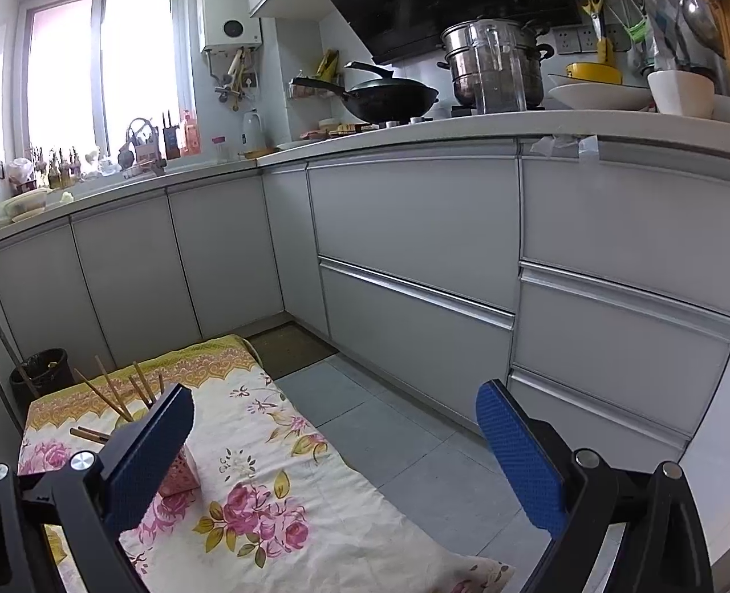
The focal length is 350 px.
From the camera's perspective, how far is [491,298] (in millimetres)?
666

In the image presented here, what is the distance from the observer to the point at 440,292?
778 mm

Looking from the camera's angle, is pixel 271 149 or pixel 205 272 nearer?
pixel 205 272

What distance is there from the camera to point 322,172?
991mm

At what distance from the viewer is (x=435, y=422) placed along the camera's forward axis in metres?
0.94

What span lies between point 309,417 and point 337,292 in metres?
0.41

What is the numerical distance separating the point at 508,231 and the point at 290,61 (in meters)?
1.53

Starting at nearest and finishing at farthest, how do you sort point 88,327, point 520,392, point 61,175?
point 520,392 → point 88,327 → point 61,175

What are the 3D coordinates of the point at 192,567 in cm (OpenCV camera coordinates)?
(-19.9, 33.3, 29.2)

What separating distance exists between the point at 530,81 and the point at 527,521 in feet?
3.28

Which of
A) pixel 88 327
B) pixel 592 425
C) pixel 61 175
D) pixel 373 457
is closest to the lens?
pixel 592 425

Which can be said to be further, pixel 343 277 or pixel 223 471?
pixel 343 277

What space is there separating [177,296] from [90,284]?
361mm

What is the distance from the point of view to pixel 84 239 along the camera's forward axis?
95.2cm

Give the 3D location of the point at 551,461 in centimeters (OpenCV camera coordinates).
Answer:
(4.7, 4.1, 7.2)

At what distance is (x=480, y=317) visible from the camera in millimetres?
702

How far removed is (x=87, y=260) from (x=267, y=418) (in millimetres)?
984

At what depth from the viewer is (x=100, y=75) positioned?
4.003 feet

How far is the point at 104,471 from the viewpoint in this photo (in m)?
0.06

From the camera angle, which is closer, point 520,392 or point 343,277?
point 520,392

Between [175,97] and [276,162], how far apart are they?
1.03 m

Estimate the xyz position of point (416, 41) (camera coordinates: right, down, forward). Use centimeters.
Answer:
(21.5, -95.1, 105.7)

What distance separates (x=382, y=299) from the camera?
3.137ft
